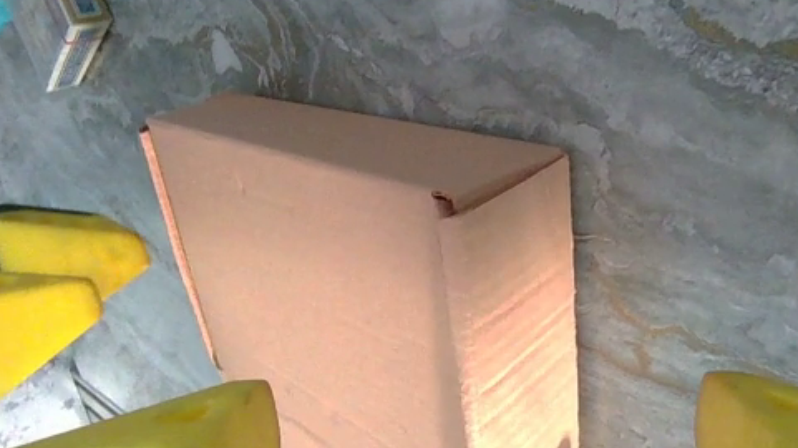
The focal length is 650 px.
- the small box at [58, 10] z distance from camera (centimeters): 31
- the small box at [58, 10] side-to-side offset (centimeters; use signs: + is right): -20
